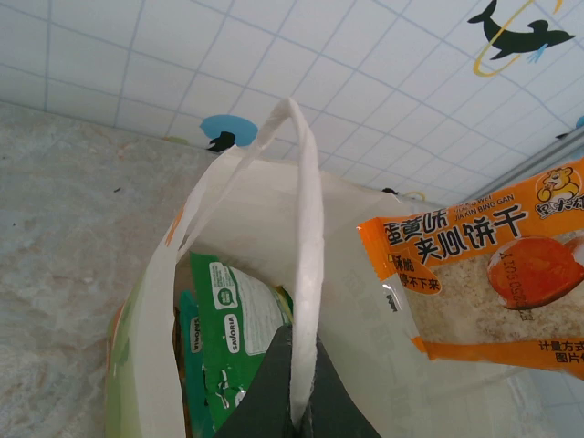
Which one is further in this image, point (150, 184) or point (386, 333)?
point (150, 184)

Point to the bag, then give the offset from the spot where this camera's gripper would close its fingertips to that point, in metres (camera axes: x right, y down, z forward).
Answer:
(247, 211), offset (-0.028, -0.039, 0.127)

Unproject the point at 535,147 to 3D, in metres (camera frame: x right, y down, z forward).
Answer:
(0.502, -0.151, 0.727)

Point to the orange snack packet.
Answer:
[483,265]

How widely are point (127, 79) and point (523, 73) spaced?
57.3 centimetres

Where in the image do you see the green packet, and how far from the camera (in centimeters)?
(232, 319), 21.2 centimeters

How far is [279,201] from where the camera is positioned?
0.721 ft

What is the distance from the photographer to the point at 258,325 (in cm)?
22.7

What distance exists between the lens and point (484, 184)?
82.5cm

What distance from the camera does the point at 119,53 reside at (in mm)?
405

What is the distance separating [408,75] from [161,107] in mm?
349

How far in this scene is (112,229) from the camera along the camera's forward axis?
39.6 centimetres

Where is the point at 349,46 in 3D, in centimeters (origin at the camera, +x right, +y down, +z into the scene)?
(7.4, -22.1, 45.3)

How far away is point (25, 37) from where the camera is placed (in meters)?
0.372

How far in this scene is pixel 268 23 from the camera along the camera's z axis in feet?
1.337

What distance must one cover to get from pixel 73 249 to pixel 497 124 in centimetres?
69.2

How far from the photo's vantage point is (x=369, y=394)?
26.5 centimetres

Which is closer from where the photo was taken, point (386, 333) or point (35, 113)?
point (386, 333)

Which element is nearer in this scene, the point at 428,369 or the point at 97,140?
the point at 428,369

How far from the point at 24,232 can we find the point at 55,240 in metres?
0.027
